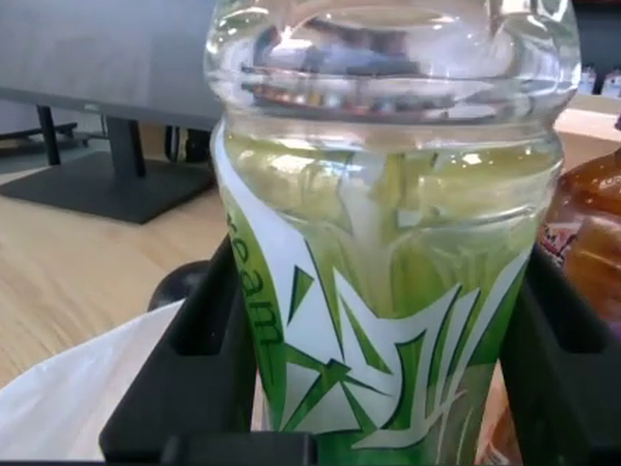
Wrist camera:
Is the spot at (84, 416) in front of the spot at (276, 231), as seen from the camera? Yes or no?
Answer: No
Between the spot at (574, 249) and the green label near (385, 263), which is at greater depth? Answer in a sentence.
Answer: The spot at (574, 249) is more distant.
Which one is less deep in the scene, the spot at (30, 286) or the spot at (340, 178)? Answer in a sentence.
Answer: The spot at (340, 178) is closest.
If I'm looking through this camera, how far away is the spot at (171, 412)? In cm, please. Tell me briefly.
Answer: Estimated at 7.1 centimeters.
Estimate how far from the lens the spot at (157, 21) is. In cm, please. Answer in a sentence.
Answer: The spot at (157, 21) sits about 53.3 centimeters away.
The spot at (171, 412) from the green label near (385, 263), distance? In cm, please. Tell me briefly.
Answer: Looks like 4.0 centimeters.
